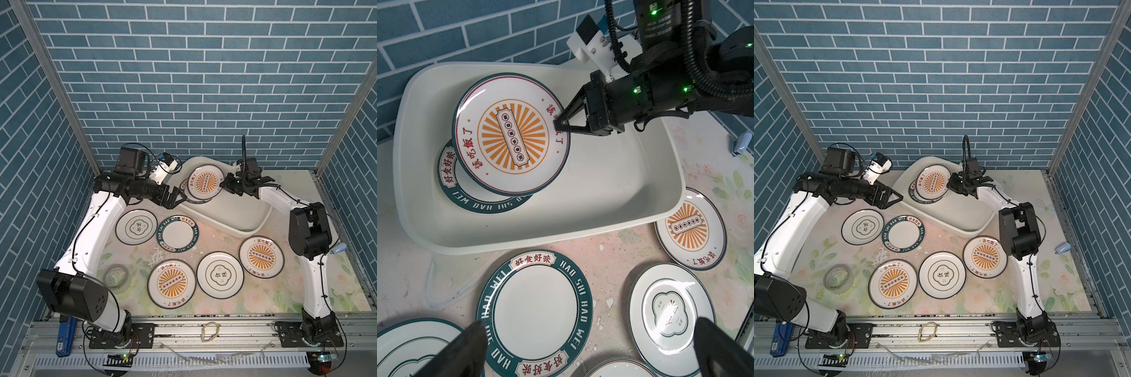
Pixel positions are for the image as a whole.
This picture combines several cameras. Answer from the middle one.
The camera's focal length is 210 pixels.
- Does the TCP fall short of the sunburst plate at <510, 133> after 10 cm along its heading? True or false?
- True
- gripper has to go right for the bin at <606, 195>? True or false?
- True
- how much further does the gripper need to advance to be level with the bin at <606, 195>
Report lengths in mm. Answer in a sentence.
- The bin at <606, 195> lies ahead of the gripper tips, along the gripper axis, by 351 mm.
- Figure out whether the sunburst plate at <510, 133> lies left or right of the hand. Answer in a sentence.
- Relative to my fingers, the sunburst plate at <510, 133> is on my left.
